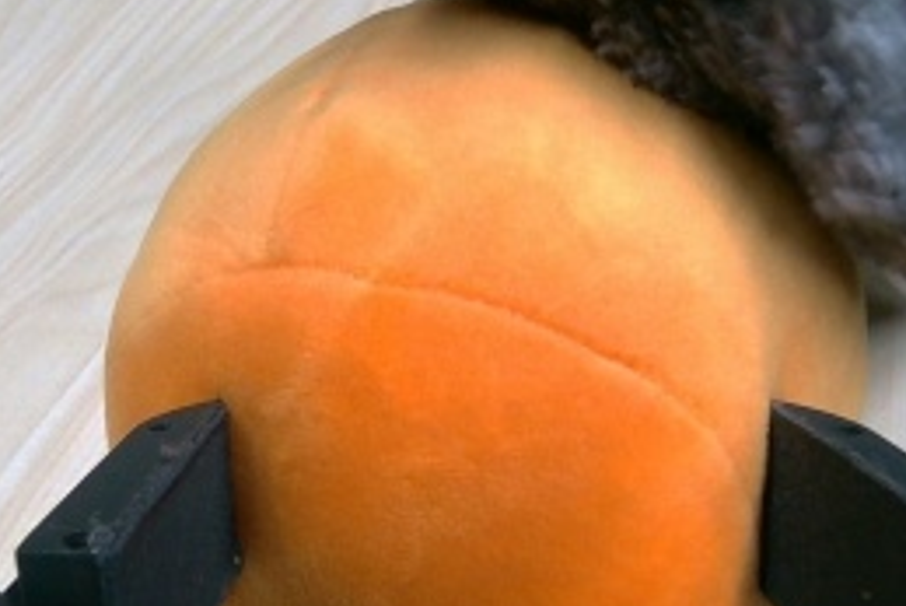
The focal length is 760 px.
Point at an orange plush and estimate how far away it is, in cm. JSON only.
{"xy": [498, 285], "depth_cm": 7.8}
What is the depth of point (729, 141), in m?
0.092
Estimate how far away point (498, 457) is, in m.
0.077
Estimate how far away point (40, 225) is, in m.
0.222
